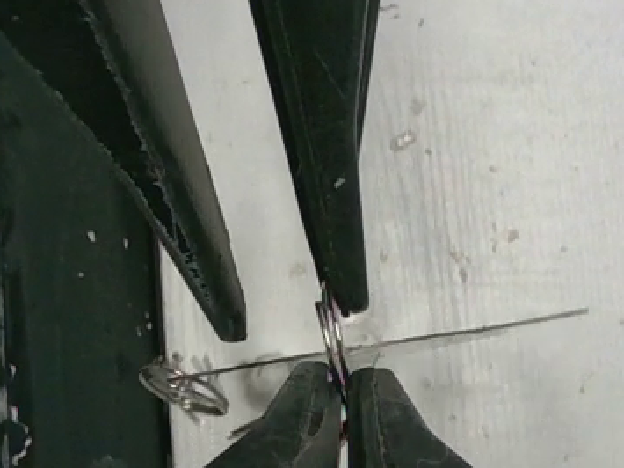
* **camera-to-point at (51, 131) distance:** 33.9 cm
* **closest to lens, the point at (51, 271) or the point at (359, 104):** the point at (359, 104)
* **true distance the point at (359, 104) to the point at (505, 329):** 22.0 cm
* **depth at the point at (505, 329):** 32.1 cm
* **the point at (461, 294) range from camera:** 32.4 cm
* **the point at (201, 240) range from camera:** 13.3 cm
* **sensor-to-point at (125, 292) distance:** 32.7 cm
